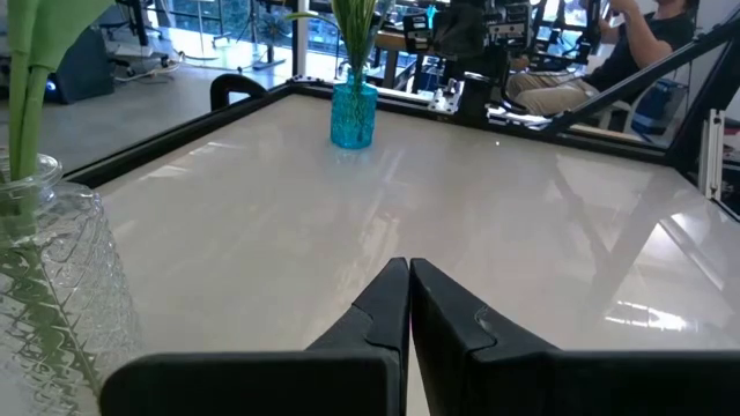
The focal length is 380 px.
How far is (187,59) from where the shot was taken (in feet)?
14.260

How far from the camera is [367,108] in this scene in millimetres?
531

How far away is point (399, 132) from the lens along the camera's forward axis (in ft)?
2.079

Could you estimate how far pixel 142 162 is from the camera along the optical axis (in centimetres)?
43.9

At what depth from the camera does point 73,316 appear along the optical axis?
16.8 centimetres

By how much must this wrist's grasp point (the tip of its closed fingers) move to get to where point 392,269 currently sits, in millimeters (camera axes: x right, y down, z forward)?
(-5, -4, -13)

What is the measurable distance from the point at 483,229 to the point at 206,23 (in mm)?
5131

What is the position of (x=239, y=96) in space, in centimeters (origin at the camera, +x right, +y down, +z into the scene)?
(-24.1, -20.7, 67.0)

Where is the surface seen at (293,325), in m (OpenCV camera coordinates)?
(-0.057, 0.081, 0.265)

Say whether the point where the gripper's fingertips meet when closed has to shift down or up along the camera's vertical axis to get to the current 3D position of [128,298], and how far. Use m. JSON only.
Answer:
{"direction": "down", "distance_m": 0.028}

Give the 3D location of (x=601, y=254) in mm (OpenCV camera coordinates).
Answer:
(237, 45, 386)

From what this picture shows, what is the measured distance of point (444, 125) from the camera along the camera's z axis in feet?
2.293

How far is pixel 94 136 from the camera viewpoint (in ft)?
7.916

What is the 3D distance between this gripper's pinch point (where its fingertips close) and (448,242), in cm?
27.4

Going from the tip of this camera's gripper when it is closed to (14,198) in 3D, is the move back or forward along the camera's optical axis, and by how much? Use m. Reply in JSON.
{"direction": "forward", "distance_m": 0.030}

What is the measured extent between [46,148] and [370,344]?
115.10 inches

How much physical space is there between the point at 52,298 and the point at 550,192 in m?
0.513

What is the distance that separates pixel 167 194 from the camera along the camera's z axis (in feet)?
1.281

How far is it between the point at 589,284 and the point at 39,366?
1.280 ft

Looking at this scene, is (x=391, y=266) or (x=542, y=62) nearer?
(x=391, y=266)

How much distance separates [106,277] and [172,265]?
13.2 cm

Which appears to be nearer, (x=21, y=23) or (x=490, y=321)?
(x=490, y=321)

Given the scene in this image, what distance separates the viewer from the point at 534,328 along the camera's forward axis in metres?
0.288

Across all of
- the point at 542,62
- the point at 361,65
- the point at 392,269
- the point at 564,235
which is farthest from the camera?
the point at 542,62

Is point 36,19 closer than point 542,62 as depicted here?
Yes

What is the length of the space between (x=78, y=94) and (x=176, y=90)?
743 millimetres

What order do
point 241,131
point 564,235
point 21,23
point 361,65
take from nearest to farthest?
point 21,23
point 564,235
point 361,65
point 241,131
